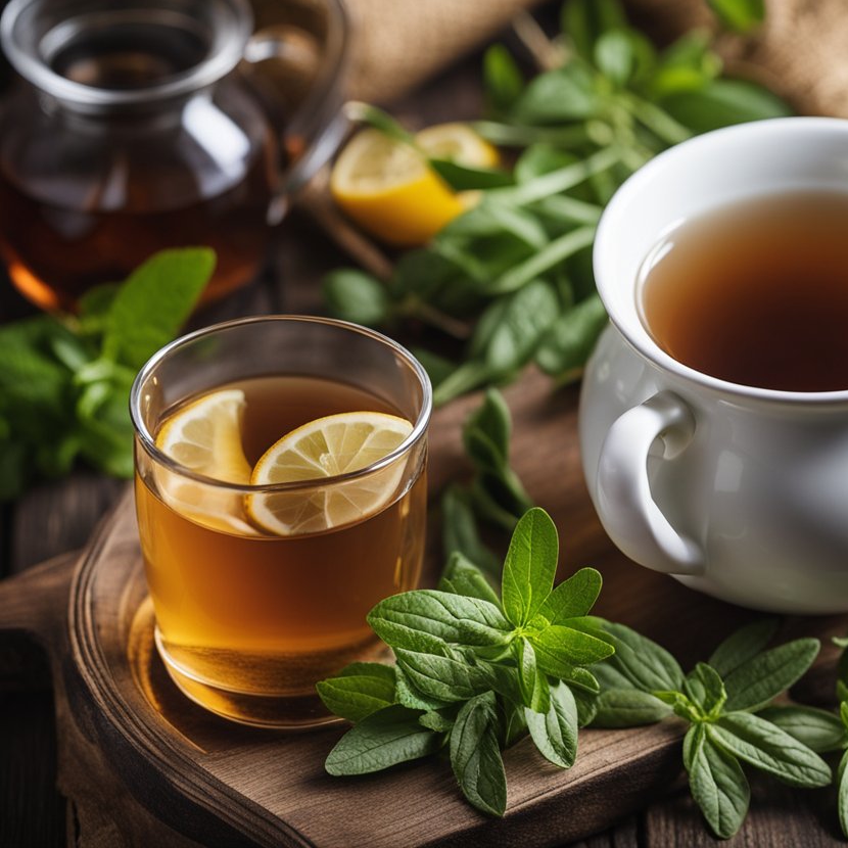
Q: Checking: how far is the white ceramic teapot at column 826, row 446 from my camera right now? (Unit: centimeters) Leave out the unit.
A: 56.0
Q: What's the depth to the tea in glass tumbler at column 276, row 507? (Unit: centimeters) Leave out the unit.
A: 55.3
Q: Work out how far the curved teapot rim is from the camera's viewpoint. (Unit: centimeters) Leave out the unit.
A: 54.2
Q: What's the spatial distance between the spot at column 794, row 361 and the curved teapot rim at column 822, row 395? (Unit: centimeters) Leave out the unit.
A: 6.7
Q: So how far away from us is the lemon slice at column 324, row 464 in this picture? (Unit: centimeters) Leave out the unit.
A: 57.5
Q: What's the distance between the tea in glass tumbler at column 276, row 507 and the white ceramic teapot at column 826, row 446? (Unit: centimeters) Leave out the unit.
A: 14.5
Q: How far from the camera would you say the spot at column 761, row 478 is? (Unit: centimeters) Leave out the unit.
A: 56.4
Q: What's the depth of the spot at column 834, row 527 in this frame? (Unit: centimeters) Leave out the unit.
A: 56.7
